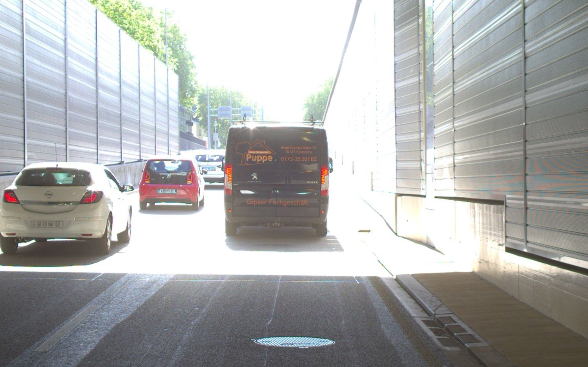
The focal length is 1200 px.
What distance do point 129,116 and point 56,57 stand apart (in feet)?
40.9

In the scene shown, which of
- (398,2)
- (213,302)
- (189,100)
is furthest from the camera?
(189,100)

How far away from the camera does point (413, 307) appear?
12828 mm

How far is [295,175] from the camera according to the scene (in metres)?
22.5

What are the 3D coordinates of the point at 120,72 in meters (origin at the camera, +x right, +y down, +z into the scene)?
(-5.89, -3.75, 40.86)

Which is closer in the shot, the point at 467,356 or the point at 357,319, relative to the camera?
the point at 467,356

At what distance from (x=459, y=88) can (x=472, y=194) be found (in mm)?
2005

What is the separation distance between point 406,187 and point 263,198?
2.87 meters

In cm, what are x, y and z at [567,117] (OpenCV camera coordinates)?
(242, -58, 1070)

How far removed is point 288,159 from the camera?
73.8ft

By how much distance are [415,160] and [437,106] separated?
1957 mm

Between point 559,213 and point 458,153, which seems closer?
point 559,213

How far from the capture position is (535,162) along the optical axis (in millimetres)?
12168

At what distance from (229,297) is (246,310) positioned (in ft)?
3.40

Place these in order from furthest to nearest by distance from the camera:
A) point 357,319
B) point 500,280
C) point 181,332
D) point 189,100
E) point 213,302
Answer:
point 189,100, point 500,280, point 213,302, point 357,319, point 181,332

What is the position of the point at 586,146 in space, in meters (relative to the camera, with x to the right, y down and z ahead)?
(2.45, -0.31, 10.11)

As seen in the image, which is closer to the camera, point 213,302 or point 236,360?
point 236,360

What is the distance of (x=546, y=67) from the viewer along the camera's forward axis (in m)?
11.7

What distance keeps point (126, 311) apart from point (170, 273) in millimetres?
3923

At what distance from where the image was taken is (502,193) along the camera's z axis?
46.3ft

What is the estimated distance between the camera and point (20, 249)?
1862 cm

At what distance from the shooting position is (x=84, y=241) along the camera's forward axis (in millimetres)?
18421

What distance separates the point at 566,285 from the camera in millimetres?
10904
